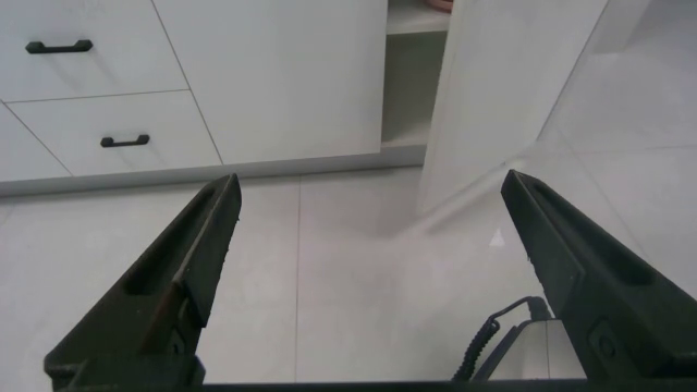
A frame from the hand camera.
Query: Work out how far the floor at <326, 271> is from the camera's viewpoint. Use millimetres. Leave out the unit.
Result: 824
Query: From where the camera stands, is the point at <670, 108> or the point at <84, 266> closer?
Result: point at <84, 266>
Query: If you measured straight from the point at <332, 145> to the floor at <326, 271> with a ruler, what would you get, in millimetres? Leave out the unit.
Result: 304
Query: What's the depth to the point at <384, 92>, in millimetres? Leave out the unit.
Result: 1019
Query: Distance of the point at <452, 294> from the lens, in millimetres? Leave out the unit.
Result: 784
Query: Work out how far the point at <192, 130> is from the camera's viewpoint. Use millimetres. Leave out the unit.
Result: 805
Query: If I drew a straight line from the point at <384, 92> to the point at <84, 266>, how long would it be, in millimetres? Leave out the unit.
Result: 893
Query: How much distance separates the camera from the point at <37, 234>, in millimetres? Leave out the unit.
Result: 904
